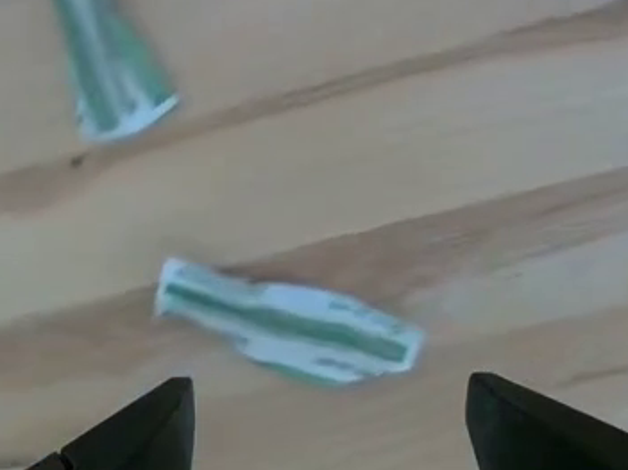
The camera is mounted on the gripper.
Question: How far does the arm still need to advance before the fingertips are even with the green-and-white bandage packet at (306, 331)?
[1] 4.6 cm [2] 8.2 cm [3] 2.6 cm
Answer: [2] 8.2 cm

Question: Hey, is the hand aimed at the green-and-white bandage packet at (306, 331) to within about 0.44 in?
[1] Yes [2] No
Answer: [2] No

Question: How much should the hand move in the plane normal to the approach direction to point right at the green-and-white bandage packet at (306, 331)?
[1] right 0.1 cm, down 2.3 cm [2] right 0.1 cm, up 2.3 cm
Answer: [1] right 0.1 cm, down 2.3 cm

